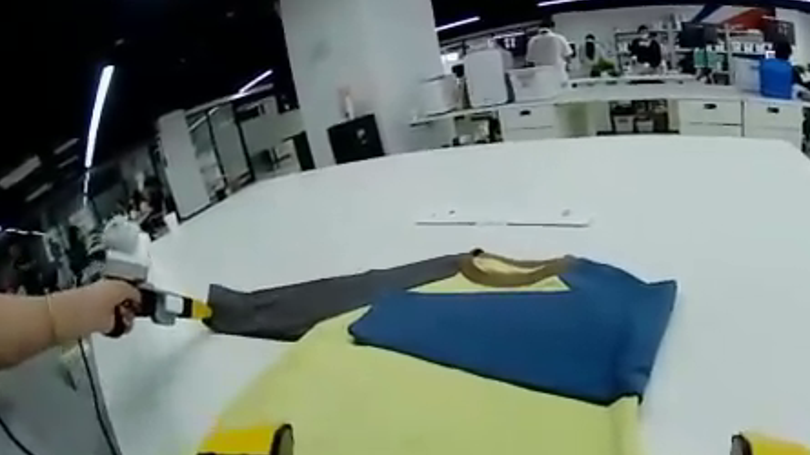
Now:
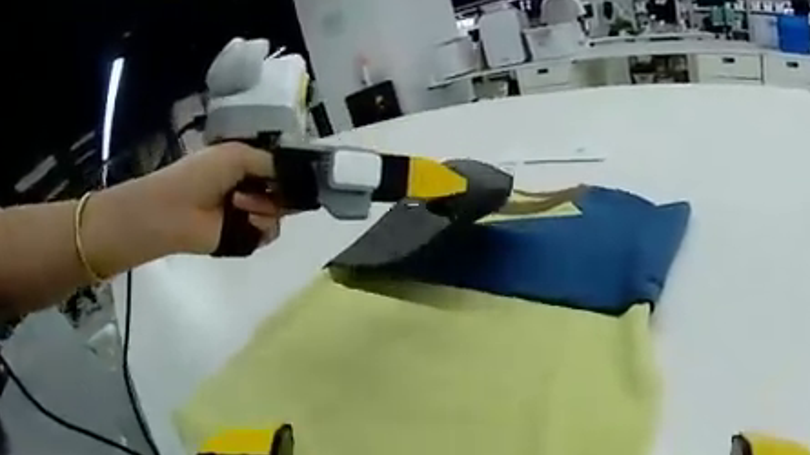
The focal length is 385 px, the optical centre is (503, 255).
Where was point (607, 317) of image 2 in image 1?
[595, 407]
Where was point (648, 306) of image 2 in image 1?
[637, 398]
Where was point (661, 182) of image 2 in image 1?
[647, 253]
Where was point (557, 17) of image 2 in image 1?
[543, 57]
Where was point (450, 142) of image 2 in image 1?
[432, 193]
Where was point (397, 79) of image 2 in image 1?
[380, 113]
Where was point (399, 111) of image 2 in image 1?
[380, 149]
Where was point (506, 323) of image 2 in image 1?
[496, 409]
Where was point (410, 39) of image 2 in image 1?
[394, 73]
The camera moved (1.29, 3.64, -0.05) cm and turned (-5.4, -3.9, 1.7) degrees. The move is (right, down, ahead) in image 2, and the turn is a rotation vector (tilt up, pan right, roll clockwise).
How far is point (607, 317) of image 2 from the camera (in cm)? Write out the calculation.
Same point in image 1: (595, 407)
Lens distortion: too large to triangulate
Depth by eye ≈ 24.7 cm
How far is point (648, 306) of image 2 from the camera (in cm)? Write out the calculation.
Same point in image 1: (637, 398)
Lens distortion: too large to triangulate
Depth by eye ≈ 23.7 cm
